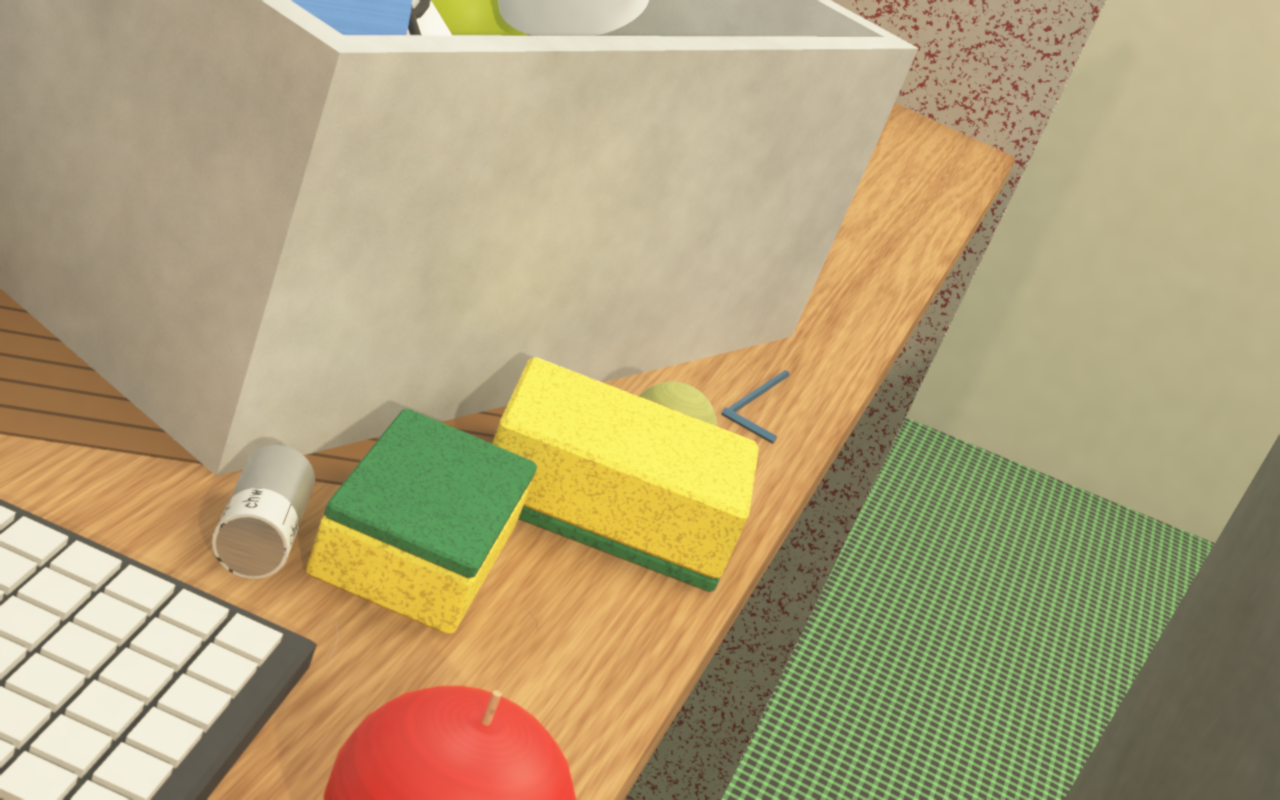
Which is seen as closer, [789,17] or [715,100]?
[715,100]

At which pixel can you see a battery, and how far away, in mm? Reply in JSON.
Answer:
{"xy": [264, 512], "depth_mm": 611}

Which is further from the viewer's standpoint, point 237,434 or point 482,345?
point 482,345

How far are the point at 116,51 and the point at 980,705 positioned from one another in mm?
2120

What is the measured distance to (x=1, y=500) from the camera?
58.6cm

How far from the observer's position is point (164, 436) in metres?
0.68

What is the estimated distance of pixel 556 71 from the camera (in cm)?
69.0

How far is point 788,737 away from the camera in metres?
2.35

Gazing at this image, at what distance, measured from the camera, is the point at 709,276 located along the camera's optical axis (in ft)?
2.86

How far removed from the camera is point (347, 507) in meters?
0.62

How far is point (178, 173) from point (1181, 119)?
8.892ft

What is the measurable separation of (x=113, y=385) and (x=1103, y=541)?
2745mm

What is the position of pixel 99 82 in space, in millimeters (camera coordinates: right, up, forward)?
(-201, 118, 672)

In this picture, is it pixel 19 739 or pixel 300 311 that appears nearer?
pixel 19 739

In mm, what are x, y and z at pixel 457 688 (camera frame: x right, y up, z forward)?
(-51, -81, 505)

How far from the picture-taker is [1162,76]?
3076 millimetres

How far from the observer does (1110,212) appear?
10.442 feet

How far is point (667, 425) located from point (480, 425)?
0.08 m
